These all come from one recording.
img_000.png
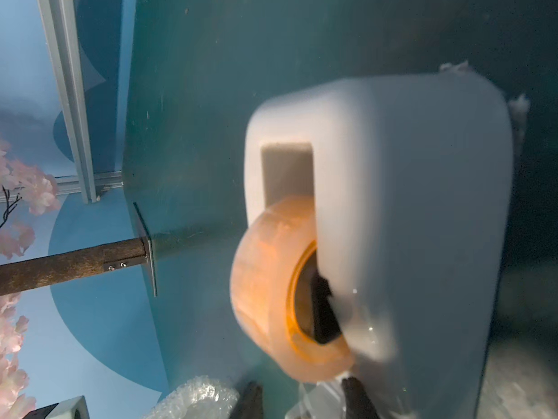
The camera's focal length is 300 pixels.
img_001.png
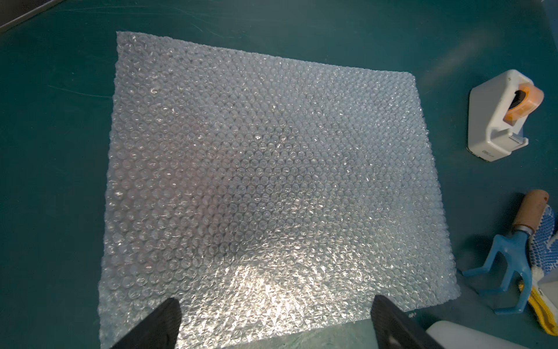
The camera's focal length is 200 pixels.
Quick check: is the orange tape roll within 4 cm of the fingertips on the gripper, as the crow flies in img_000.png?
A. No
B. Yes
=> A.
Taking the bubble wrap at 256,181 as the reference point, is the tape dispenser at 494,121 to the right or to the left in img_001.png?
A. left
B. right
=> B.
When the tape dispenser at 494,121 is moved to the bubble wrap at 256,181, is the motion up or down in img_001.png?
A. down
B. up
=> A.
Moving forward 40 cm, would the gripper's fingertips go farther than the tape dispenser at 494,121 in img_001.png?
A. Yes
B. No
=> A.
